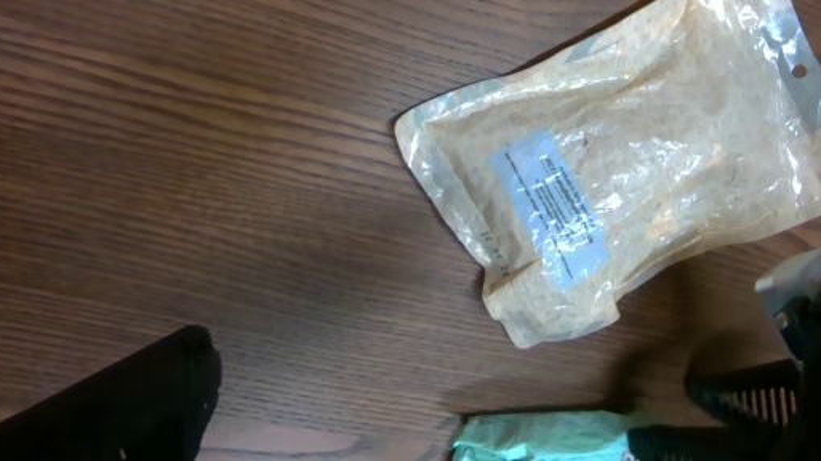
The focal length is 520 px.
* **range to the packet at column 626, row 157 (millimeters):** 262
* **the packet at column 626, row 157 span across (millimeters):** 131
